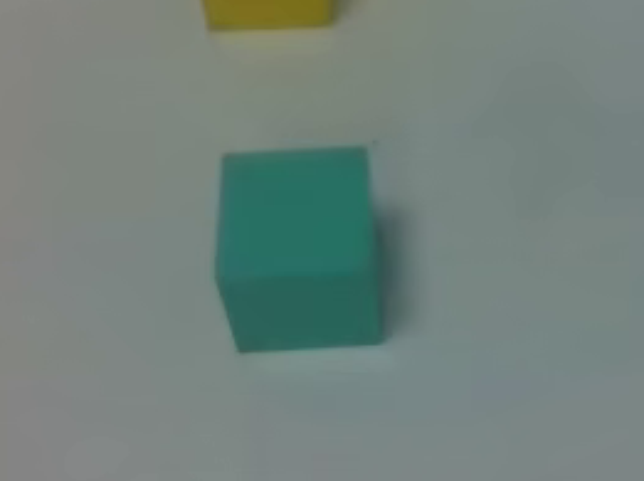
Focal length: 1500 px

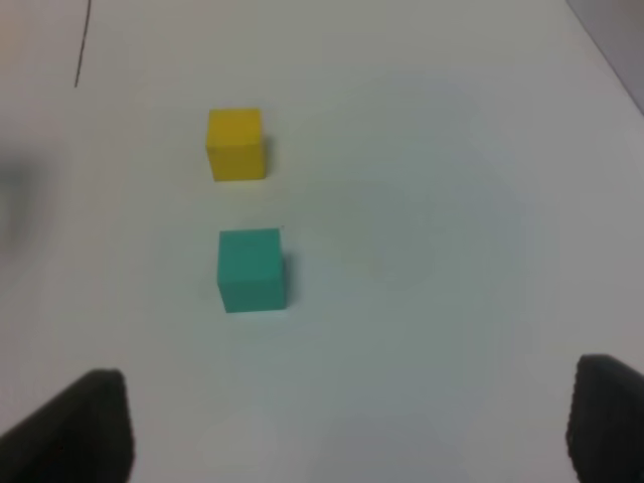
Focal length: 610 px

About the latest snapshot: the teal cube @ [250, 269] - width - 4 cm
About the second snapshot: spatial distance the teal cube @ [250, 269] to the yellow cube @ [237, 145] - 12 cm
